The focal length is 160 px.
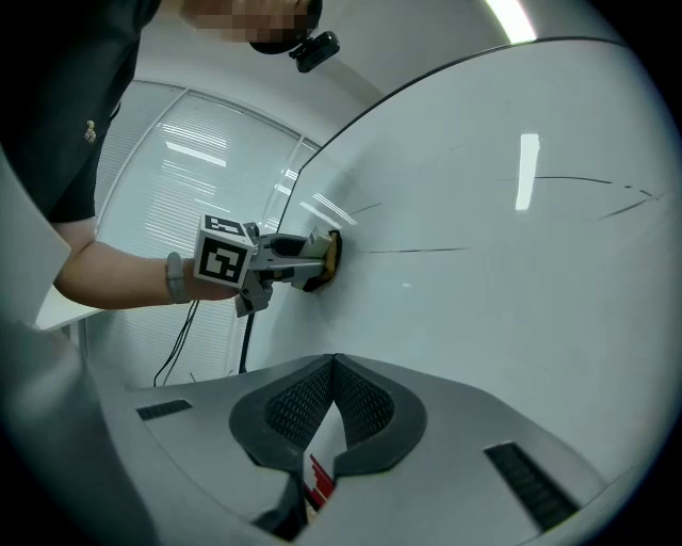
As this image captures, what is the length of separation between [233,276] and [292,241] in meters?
0.129

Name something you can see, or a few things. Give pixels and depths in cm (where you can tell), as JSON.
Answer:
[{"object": "eraser", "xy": [333, 255], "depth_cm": 24.4}, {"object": "cable", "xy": [184, 331]}]

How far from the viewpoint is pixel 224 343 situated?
75.1 centimetres

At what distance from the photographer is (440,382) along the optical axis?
2.40 inches

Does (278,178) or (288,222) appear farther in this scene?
(278,178)

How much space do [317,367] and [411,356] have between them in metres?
0.090

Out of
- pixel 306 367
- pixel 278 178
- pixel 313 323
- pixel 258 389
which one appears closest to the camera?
pixel 258 389

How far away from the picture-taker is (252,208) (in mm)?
897

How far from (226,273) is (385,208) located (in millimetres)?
218

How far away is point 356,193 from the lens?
0.266 meters

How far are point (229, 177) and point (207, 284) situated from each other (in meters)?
1.014

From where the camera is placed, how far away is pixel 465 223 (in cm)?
12.2

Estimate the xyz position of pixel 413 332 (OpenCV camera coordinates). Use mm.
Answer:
(67, 55, 134)

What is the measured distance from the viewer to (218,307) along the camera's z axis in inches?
29.42

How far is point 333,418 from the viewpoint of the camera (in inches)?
6.36

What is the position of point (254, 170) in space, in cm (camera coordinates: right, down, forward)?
(-57.2, -67.1, 88.7)

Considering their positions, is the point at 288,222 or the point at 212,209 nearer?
the point at 288,222

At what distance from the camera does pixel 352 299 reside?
205 mm
